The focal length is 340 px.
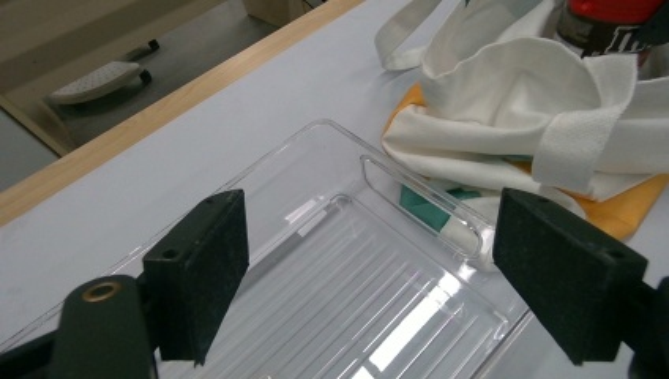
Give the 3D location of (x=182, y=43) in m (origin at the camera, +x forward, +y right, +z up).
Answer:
(1.891, -0.849, 0.811)

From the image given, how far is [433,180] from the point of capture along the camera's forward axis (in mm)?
238

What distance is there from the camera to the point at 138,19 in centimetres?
120.3

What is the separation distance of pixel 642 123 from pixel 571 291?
190 mm

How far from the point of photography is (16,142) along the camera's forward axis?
1.11m

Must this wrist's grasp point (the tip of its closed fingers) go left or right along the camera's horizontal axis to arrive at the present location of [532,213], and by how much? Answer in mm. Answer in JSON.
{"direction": "right", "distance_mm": 39}

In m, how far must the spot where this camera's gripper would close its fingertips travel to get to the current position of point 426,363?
0.13

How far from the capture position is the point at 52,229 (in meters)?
0.32

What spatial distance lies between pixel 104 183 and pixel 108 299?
1.114 feet

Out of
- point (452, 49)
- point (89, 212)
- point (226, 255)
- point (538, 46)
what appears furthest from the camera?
point (89, 212)

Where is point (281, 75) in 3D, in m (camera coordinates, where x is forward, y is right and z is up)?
(0.404, -0.063, 0.135)

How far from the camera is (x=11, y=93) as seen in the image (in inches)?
42.71

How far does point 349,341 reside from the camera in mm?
205

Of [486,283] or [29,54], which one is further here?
[29,54]

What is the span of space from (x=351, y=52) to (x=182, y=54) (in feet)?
5.66

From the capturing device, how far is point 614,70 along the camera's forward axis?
16.5 cm

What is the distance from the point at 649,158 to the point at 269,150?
0.919 ft

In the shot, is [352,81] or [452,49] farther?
[352,81]

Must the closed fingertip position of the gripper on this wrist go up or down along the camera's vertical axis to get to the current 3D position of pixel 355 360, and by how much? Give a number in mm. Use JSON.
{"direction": "down", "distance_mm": 92}

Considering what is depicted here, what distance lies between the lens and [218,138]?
0.35m

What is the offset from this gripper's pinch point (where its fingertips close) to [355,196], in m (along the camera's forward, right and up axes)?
(0.159, 0.007, 0.002)

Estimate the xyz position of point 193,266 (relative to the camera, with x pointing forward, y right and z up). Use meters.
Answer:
(0.068, -0.028, -0.015)

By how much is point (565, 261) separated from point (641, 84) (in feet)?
0.60

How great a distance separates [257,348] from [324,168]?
15.0 cm

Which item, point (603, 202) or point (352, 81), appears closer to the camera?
point (603, 202)

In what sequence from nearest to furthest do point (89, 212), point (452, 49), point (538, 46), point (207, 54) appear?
point (538, 46) < point (452, 49) < point (89, 212) < point (207, 54)

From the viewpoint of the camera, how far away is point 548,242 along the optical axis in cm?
7.8
